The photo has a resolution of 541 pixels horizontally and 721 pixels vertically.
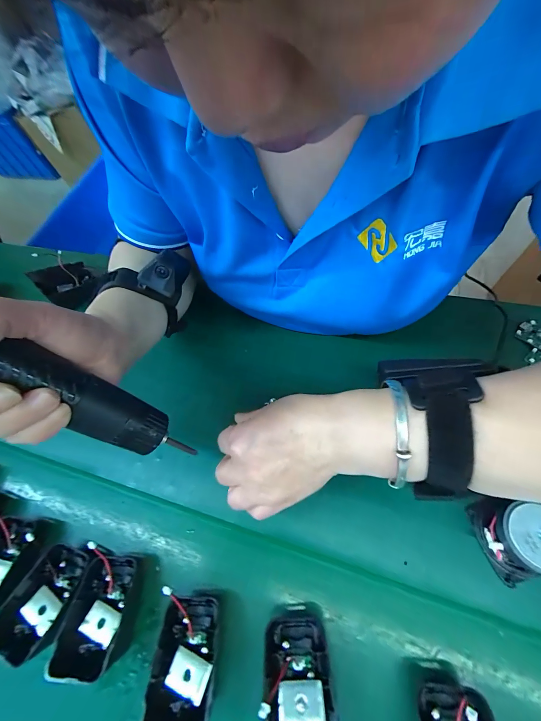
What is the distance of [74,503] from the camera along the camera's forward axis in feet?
0.908

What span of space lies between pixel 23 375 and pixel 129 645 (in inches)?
9.18

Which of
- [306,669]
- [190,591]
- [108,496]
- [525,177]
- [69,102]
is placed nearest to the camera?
[525,177]

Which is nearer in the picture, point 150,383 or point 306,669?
point 306,669

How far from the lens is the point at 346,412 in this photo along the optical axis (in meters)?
0.176

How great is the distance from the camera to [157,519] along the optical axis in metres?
0.261

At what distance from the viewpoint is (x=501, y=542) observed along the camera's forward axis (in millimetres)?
198

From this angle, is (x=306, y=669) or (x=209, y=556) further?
(x=209, y=556)

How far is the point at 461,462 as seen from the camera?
0.150 m

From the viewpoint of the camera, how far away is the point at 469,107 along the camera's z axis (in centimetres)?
12.9

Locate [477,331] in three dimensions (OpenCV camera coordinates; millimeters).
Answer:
(233, -33, 314)

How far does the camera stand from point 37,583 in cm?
23.1

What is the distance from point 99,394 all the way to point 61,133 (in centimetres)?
237.3

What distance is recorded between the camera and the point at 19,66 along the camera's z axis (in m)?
1.747

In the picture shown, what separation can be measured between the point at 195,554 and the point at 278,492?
0.393ft

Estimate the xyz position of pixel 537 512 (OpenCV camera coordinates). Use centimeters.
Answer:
(18.6, 10.6, 19.5)

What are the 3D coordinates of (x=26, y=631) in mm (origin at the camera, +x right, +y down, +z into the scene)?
(-183, 203, 210)

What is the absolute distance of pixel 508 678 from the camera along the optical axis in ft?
0.614

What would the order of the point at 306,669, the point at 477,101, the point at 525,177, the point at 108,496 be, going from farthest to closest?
the point at 108,496 > the point at 306,669 > the point at 525,177 > the point at 477,101

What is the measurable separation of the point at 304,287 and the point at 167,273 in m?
0.125

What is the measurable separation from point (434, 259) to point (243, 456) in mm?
200

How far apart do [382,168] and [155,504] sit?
31.7 centimetres

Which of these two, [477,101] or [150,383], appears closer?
[477,101]
